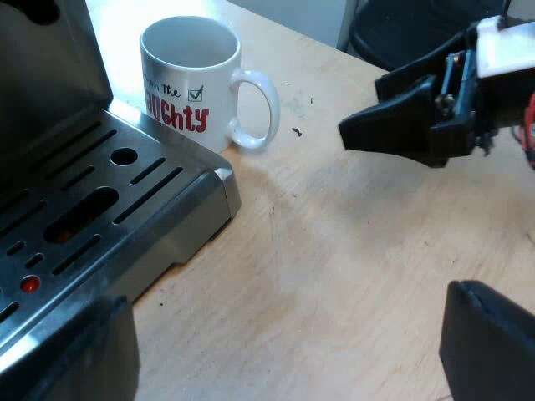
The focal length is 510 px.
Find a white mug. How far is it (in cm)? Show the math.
Position in the image: (191, 79)
Endpoints: (144, 85), (271, 82)
Apparent size = √((271 - 144)² + (85 - 82)²) = 127 px
Real size ≈ 10.4 cm
Depth = focal length · real size / apparent size = 510 · 10.4 / 127 = 41.8 cm
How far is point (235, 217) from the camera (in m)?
0.416
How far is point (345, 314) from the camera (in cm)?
36.7
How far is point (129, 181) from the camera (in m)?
0.350
